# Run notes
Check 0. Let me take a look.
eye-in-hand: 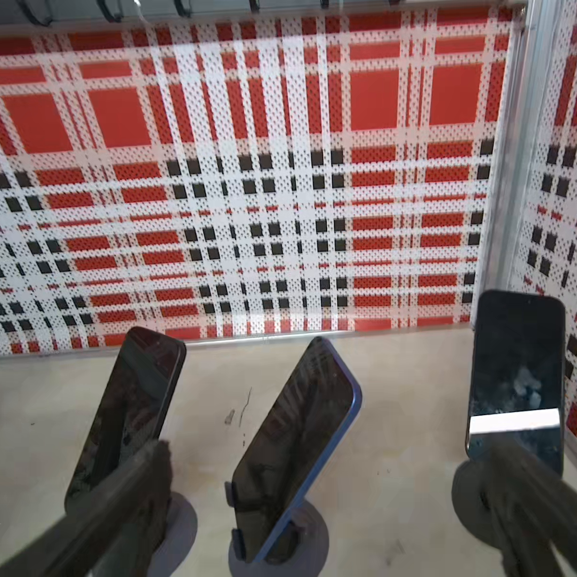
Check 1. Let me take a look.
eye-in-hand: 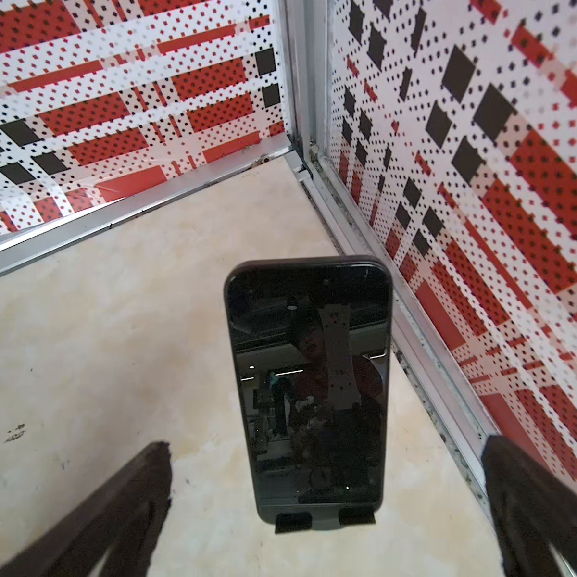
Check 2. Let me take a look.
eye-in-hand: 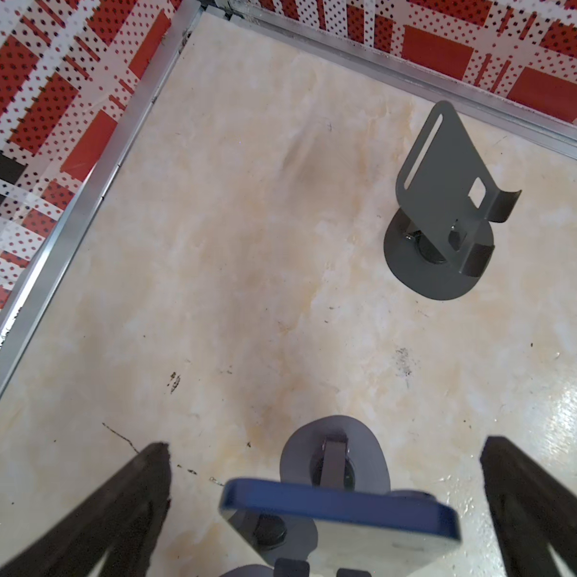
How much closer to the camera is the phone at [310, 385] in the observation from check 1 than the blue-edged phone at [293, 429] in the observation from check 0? 8.3 cm.
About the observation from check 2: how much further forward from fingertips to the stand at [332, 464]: ~8.4 cm.
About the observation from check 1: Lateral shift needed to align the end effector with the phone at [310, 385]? Left: 0.6 cm.
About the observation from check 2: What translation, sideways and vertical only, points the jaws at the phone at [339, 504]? Right: 0.4 cm, down: 0.2 cm.
